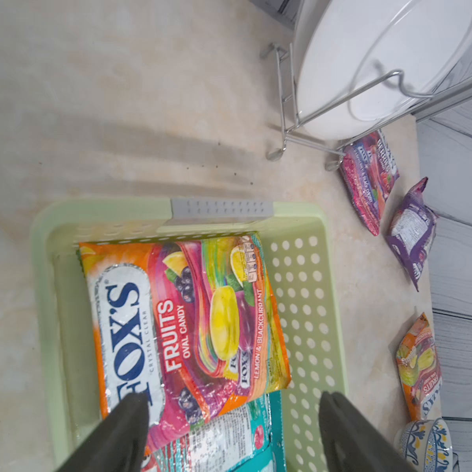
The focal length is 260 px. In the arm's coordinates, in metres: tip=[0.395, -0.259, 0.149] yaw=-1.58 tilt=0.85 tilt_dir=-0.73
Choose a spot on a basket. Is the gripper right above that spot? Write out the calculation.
Basket: pixel (121, 220)
Going straight down, the gripper lands at: (140, 351)
Offset right in the image ≈ -0.025 m
Offset up in the image ≈ 0.069 m
Image right, in the arm's axes = (cos(yaw), sin(yaw)) = (cos(-1.58), sin(-1.58)) = (-0.009, -1.000)
Image up, in the arm's axes = (-sin(yaw), cos(yaw)) = (1.000, -0.009)
Move = offset right × image right + offset up × image up = -0.025 × (-0.009, -1.000) + 0.069 × (1.000, -0.009) = (0.069, 0.024) m
Target = tip + move = (0.395, -0.259) + (0.069, 0.024) = (0.464, -0.235) m
Distance to move = √(0.069² + 0.024²) = 0.073 m
Lined up (within 0.02 m)? 0.073 ≥ 0.02, so no
